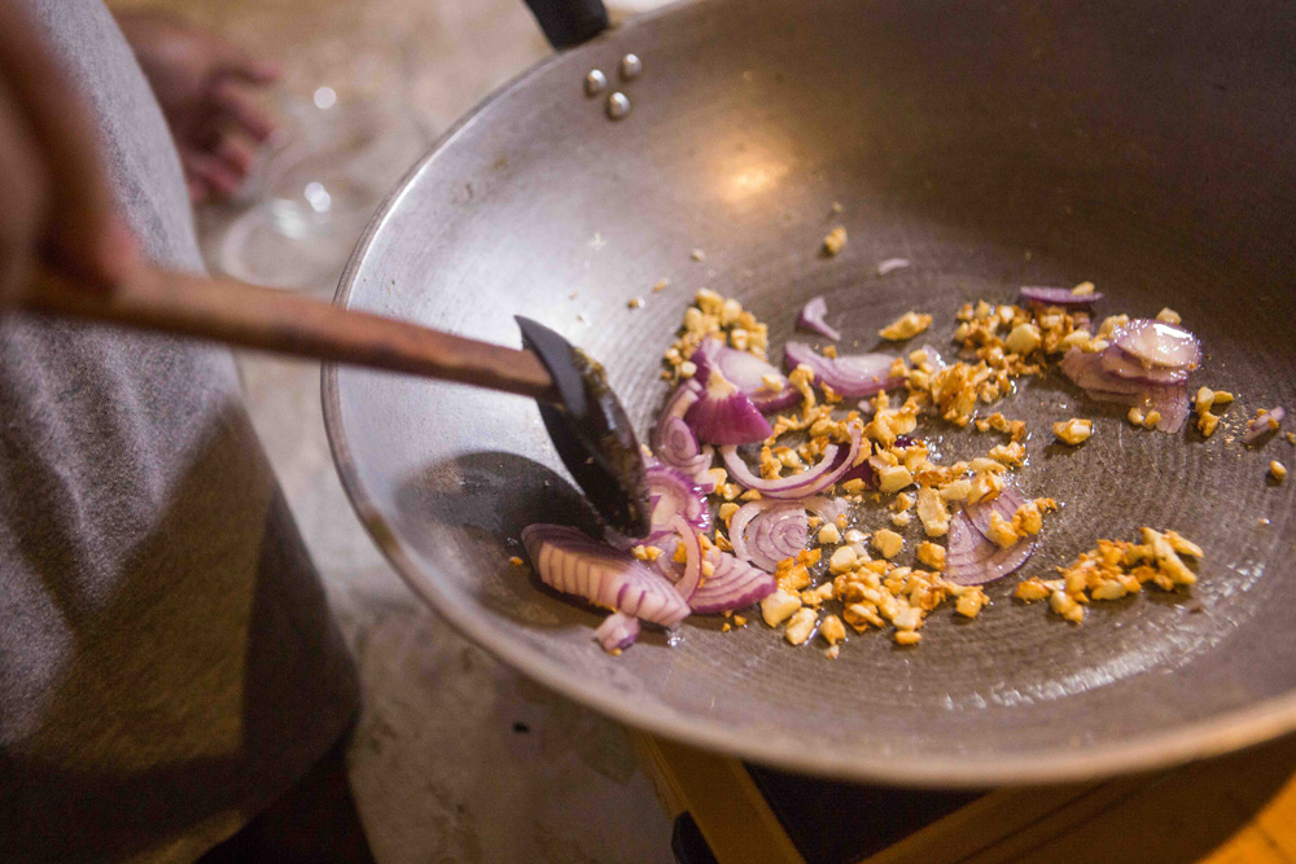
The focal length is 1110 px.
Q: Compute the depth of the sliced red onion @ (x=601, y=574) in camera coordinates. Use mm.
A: 289
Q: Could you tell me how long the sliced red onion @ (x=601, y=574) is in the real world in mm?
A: 48
